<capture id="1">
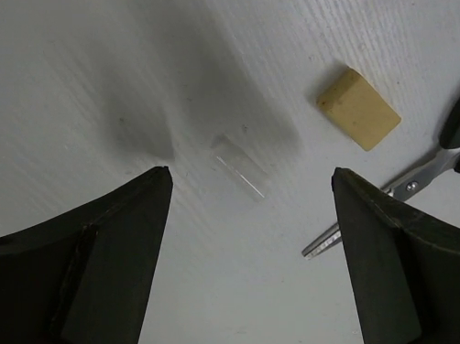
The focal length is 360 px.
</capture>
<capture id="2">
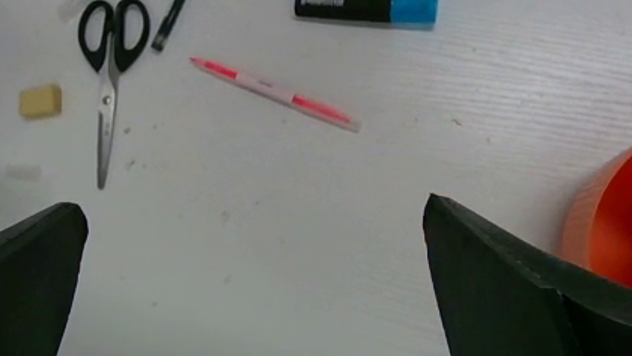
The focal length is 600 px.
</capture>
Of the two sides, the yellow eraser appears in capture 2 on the left.
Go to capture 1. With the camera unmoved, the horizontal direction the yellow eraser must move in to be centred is left.
